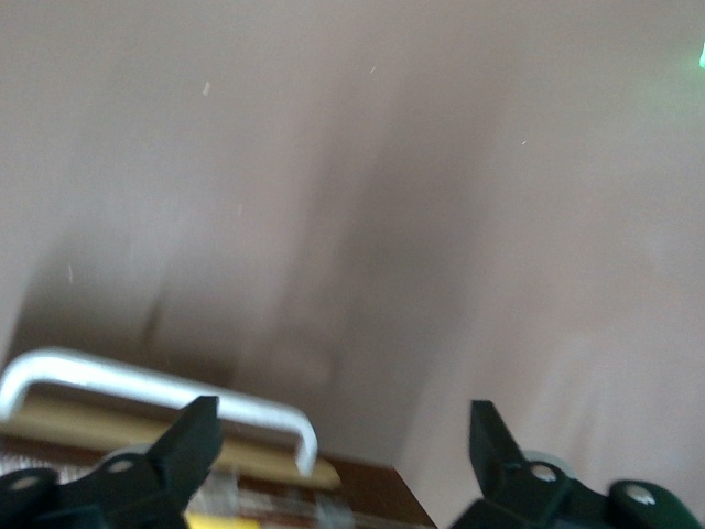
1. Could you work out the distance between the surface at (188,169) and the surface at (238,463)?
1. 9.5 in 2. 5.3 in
1. 9.5 in
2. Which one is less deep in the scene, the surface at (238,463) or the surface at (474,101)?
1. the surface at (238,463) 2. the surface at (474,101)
1. the surface at (238,463)
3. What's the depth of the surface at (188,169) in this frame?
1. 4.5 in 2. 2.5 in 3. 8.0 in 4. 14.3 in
4. 14.3 in
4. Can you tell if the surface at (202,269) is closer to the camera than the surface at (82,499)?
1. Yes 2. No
2. No
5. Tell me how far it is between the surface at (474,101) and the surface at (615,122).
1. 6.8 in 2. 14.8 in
1. 6.8 in
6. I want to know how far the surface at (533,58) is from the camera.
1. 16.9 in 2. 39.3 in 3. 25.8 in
1. 16.9 in
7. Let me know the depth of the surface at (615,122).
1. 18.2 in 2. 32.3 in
1. 18.2 in
